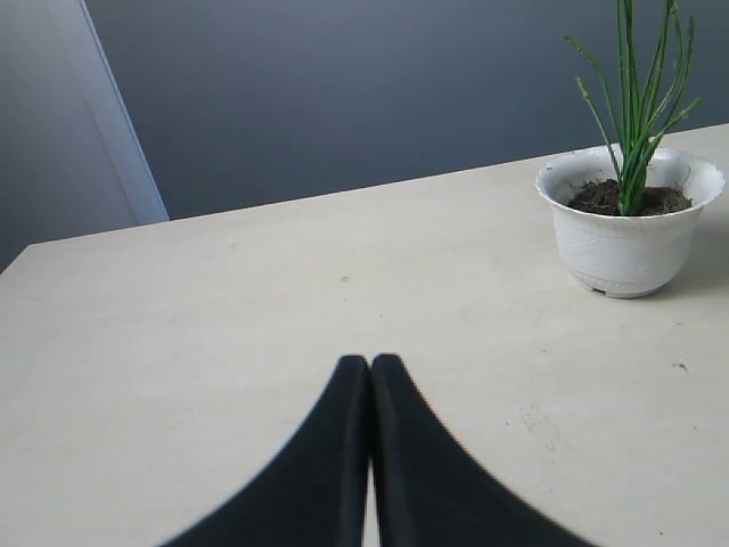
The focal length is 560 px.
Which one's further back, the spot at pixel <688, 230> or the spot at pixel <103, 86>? the spot at pixel <103, 86>
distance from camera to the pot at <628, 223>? 0.41m
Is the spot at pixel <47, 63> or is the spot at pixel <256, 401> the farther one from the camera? the spot at pixel <47, 63>
